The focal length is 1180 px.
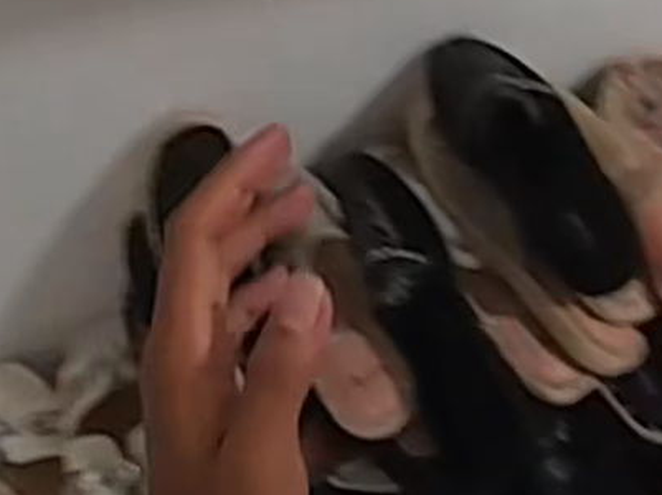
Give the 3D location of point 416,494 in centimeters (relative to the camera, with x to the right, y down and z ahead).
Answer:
(6.4, 18.8, 88.9)

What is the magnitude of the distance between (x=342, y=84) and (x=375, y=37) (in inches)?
1.72

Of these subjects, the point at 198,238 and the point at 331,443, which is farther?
the point at 331,443

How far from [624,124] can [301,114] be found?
24.8 centimetres

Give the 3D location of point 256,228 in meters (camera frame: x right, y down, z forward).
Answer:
(-0.027, -0.007, 0.444)

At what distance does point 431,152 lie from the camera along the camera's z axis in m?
0.92

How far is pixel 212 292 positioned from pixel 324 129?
54.0cm

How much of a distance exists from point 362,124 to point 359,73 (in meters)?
0.04

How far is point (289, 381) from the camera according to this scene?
358mm

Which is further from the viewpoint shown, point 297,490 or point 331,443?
point 331,443

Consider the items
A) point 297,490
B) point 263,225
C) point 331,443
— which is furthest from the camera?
point 331,443

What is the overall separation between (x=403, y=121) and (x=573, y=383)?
0.24 metres

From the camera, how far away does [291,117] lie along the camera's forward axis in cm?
90.8

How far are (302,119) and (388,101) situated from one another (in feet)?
0.22

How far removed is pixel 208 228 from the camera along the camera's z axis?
39.4 centimetres

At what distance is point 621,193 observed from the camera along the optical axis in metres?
0.84

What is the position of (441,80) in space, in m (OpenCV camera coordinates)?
(0.084, -0.127, 0.908)

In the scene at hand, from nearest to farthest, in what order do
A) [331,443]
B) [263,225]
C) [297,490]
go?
[297,490], [263,225], [331,443]

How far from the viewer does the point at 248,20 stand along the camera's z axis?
0.87 m

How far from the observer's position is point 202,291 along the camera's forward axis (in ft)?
1.27

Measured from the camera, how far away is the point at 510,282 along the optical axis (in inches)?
33.26

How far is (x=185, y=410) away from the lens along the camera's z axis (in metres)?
0.38
